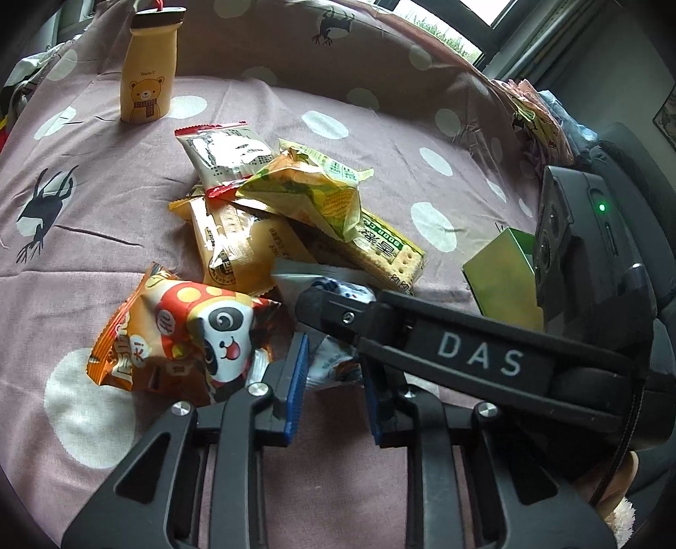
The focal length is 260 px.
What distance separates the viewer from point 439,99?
444 mm

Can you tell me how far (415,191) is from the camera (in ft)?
0.978

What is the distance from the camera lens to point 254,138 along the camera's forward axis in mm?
184

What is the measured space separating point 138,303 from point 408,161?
1.167 ft

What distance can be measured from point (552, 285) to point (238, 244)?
0.538 ft

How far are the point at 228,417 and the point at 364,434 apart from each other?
102 millimetres

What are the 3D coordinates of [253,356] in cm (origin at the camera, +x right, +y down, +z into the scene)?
(-3.6, 3.4, 10.2)

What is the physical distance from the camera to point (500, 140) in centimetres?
52.8

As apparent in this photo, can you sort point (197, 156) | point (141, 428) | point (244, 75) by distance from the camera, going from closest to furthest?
1. point (141, 428)
2. point (197, 156)
3. point (244, 75)

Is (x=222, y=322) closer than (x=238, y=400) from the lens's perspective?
No

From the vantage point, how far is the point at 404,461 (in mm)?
131

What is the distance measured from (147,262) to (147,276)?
45 mm

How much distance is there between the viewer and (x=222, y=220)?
14.3cm

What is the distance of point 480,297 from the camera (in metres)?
0.228

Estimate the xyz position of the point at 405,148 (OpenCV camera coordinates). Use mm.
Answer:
(103, -197, 358)

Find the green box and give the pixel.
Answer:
(503, 283)

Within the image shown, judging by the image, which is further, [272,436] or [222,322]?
[222,322]

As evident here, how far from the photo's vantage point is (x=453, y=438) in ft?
0.202
